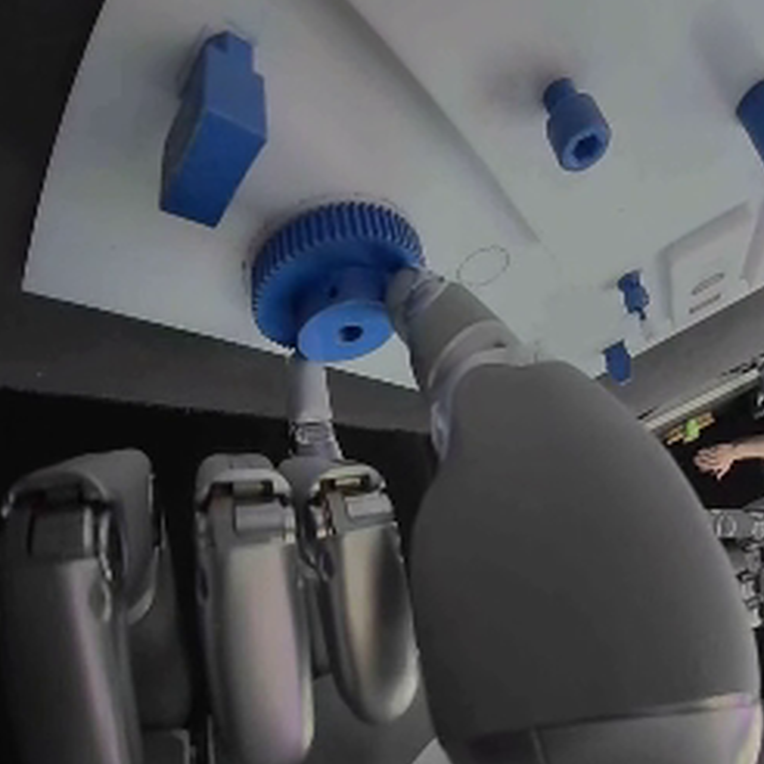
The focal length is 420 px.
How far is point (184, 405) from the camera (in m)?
0.193
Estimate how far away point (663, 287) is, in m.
0.224
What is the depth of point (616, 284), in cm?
20.8
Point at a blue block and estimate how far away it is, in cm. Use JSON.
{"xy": [215, 125], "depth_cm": 5.6}
